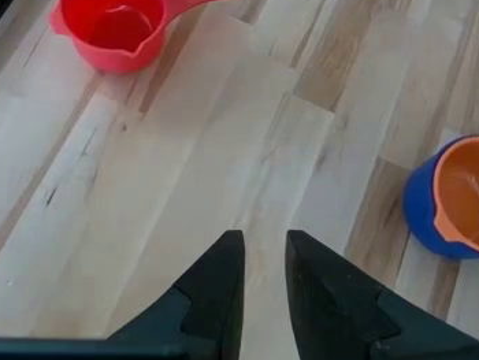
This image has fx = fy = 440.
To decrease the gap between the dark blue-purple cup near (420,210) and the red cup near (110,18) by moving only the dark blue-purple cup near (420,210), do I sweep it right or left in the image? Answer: Left
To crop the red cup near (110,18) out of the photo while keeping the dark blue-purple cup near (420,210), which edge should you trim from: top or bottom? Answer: Top
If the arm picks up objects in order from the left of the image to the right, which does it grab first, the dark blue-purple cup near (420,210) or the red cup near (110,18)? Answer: The red cup
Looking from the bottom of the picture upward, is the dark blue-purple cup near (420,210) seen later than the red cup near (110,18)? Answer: No
